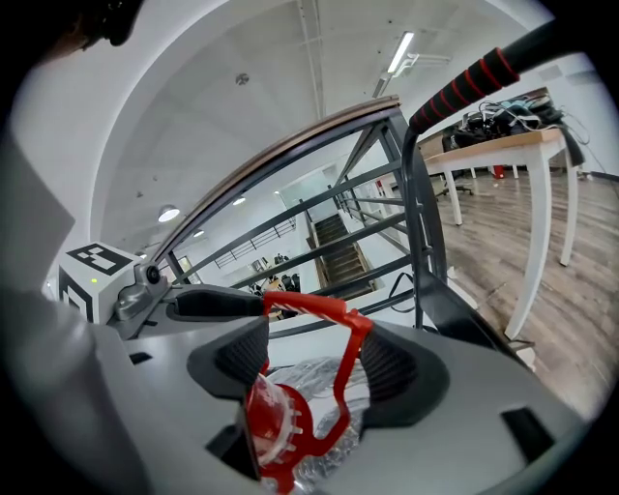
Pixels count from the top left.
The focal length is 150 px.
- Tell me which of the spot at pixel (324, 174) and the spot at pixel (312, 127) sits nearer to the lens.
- The spot at pixel (312, 127)
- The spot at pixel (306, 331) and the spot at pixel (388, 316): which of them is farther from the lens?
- The spot at pixel (306, 331)
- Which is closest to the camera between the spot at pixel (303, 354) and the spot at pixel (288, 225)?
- The spot at pixel (303, 354)
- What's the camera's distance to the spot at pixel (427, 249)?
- 0.495 metres
